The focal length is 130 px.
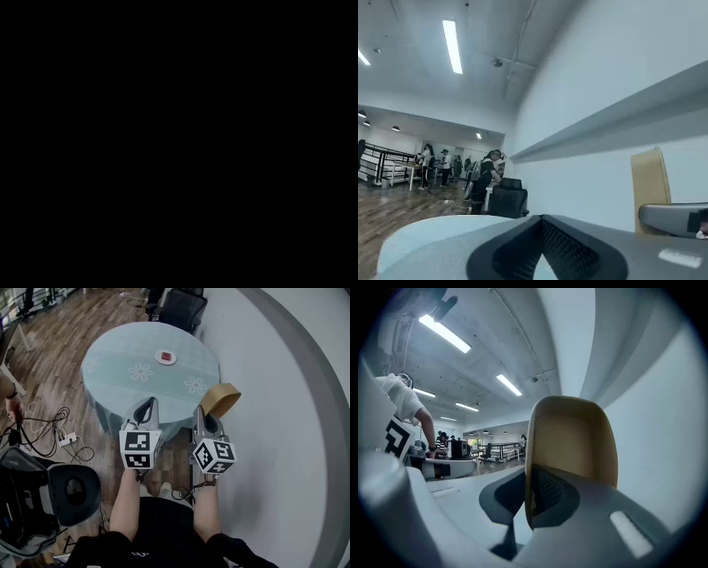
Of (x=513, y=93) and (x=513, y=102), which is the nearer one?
(x=513, y=93)

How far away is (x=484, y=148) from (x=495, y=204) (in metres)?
3.414

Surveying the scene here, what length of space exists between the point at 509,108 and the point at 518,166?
69.40 inches

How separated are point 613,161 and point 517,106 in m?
3.309

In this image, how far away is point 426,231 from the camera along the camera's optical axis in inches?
20.06

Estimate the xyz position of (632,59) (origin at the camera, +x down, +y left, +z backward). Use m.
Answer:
(-0.348, -0.409, -0.441)

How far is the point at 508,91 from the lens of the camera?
3.180 meters

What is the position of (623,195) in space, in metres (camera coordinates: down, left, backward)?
(0.252, -0.425, -0.510)

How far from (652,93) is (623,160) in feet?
1.091

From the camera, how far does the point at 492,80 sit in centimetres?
290.4

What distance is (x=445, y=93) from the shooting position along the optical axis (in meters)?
3.212

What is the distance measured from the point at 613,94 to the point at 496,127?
10.609 ft

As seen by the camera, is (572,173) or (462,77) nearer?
(572,173)

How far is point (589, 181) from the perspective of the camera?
75.3 cm

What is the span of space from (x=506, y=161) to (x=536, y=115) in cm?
253.5

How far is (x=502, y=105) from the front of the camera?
3625 mm

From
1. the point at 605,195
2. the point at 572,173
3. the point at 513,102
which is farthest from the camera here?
the point at 513,102

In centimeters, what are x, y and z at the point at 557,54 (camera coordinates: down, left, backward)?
(-97.1, -27.6, -136.4)

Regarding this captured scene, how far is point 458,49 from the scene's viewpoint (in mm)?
1785

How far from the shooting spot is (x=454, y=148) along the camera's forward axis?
15.113ft

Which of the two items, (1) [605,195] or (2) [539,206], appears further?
(2) [539,206]

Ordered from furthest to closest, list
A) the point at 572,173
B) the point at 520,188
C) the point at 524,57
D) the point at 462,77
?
the point at 462,77 → the point at 524,57 → the point at 520,188 → the point at 572,173

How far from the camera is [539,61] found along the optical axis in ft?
7.130
